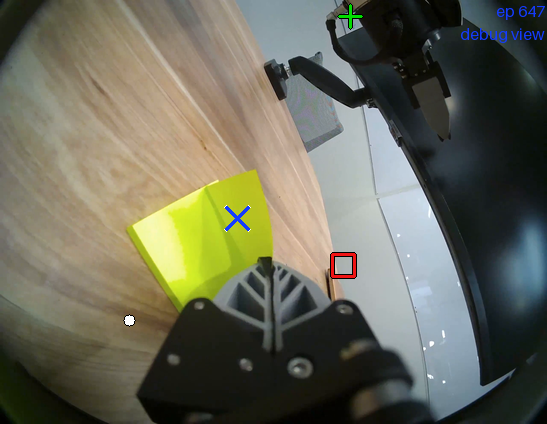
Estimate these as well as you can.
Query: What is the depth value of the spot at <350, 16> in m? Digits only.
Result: 1.328
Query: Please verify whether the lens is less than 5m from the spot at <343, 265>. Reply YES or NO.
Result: YES.
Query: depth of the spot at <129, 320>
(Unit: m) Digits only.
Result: 0.077
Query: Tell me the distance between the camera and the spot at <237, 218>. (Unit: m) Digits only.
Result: 0.134
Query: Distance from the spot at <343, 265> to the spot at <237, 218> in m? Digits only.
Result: 2.660
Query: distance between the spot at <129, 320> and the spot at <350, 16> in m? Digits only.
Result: 2.069
